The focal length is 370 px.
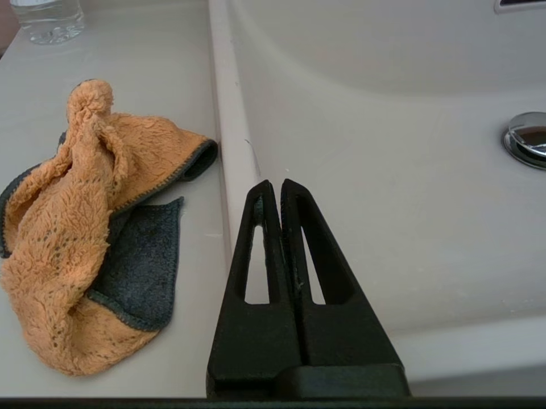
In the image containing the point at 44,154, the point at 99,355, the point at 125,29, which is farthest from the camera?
the point at 125,29

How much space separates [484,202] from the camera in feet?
0.987

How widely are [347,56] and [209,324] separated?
11.68 inches

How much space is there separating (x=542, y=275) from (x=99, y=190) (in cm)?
28.3

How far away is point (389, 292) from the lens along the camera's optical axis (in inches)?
9.53

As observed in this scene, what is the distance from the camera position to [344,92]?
38.3cm

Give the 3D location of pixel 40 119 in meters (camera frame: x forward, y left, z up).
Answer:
(0.302, 0.200, 0.074)

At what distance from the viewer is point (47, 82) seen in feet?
1.113

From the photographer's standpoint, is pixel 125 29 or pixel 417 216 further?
pixel 125 29

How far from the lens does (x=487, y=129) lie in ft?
1.181

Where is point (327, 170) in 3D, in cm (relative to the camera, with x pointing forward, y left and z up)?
(31.5, -4.5, 2.9)

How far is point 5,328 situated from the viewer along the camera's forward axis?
18.6 cm

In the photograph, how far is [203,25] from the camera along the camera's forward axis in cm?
40.8

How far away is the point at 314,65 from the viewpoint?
373 mm

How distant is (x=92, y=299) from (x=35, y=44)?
0.355m

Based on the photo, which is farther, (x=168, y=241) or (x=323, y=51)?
(x=323, y=51)

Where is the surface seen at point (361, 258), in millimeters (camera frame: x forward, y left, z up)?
(259, -60, -37)

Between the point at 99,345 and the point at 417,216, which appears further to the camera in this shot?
the point at 417,216

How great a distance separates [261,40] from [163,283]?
0.834 ft

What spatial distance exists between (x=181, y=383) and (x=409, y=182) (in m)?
0.233

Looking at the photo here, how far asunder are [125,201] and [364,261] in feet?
0.528

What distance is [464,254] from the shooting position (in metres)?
0.266

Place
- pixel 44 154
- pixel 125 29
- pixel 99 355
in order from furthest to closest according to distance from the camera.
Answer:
pixel 125 29 → pixel 44 154 → pixel 99 355
